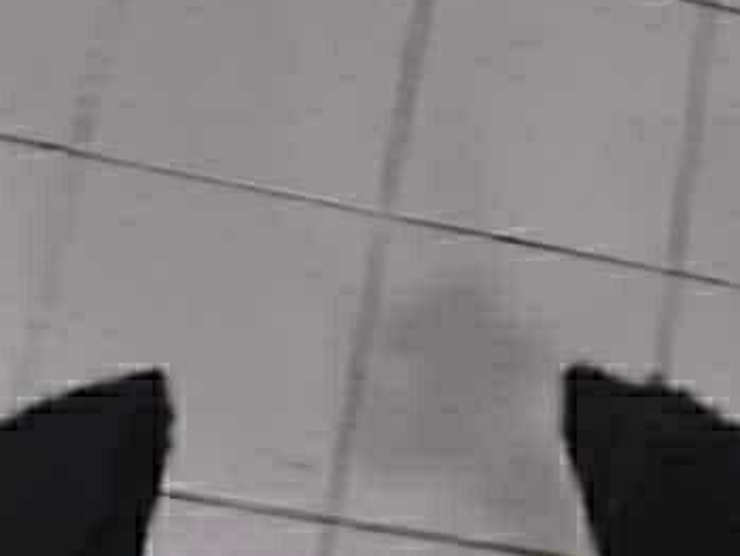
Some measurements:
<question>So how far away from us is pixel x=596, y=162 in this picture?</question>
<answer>125.1 centimeters.</answer>
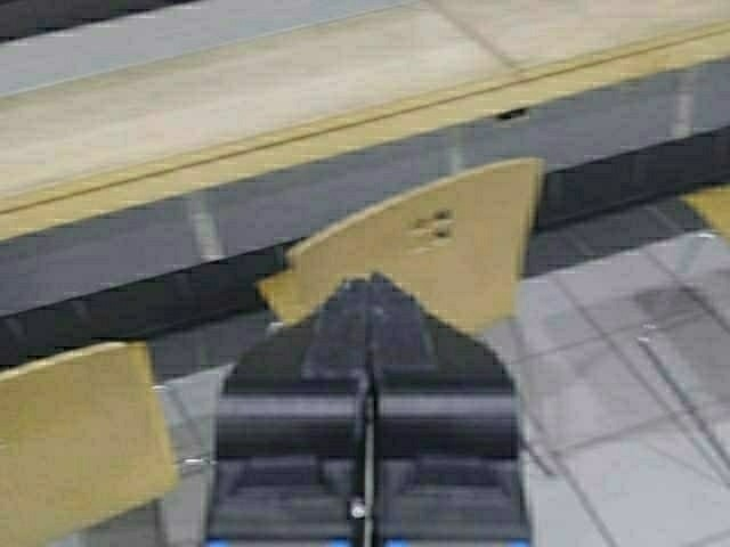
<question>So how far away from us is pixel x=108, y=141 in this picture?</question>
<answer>139.2 centimeters.</answer>
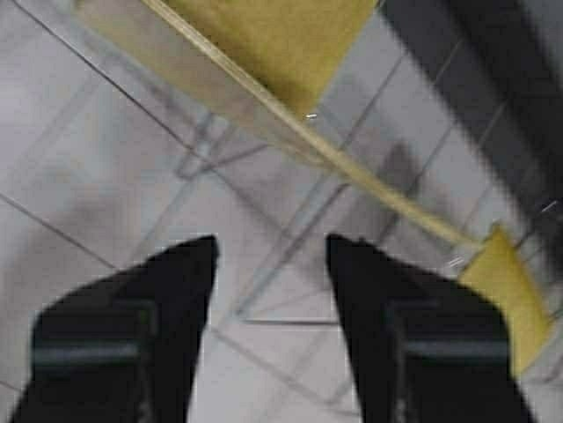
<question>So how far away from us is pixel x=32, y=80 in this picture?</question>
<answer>94.4 centimeters.</answer>
